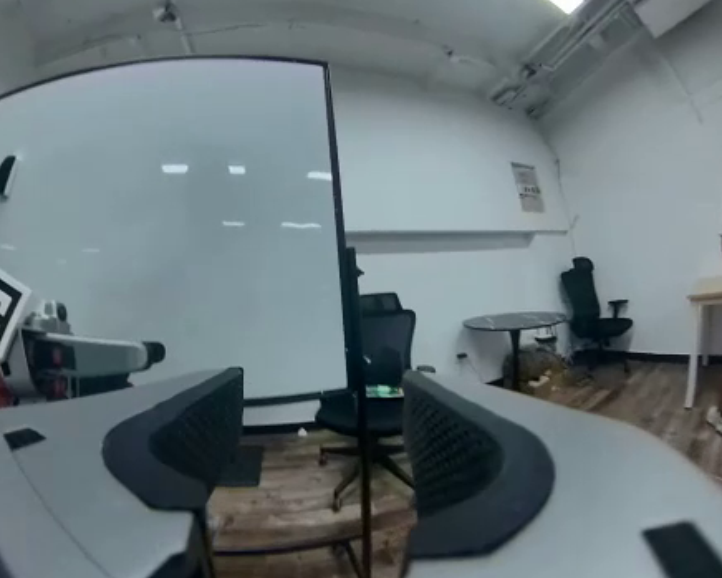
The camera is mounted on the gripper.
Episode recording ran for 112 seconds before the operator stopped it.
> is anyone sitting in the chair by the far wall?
No, it's empty
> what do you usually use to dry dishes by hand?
A dish towel
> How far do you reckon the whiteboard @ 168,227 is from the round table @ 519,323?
80.2 inches
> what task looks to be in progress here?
None clear, the gripper is open and empty
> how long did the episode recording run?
It ran for 112 seconds.
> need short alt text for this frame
Wrist-camera view of an office room
